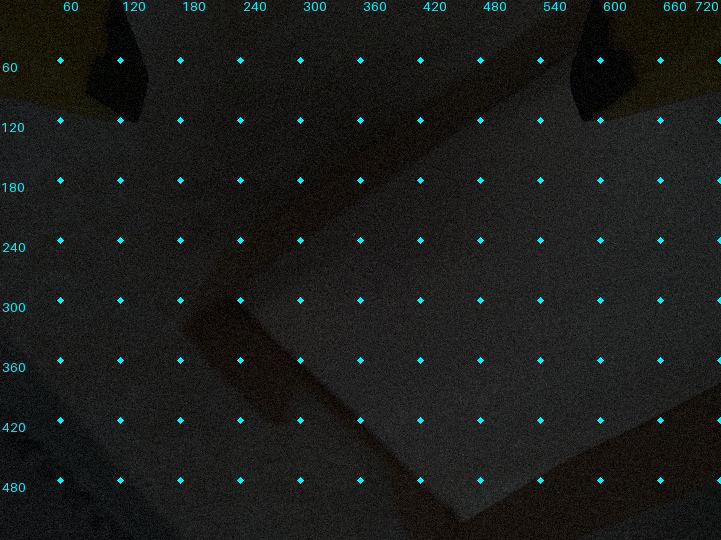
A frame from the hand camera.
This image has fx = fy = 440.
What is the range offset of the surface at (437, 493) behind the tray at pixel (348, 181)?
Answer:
3.6 inches.
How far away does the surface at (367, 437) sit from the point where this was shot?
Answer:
8.9 inches.
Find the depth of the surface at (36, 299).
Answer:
8.1 inches.
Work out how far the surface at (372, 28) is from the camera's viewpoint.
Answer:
6.3 inches.
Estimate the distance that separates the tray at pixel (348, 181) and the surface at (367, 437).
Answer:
5.4 inches.
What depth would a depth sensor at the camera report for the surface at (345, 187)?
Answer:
6.1 inches.
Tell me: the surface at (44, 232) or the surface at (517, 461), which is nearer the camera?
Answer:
The surface at (44, 232).
